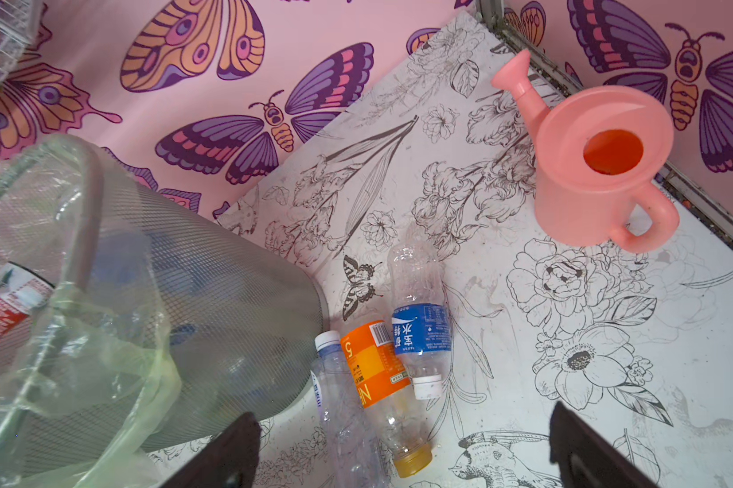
[request] Can I get the width of the Pocari Sweat bottle located at (419, 318)?
[reply] Approximately 0.063 meters.
[request] Length of the Pocari Sweat bottle located at (419, 318) (longest side)?
[reply] 0.208 meters, roughly.
[request] How much jaw opening does the orange-label bottle located at (381, 377) require?
[reply] Best guess: 0.052 meters.
[request] between the Pocari Sweat bottle located at (419, 318) and the pink watering can located at (602, 139) which is further from camera
[reply] I think the Pocari Sweat bottle.
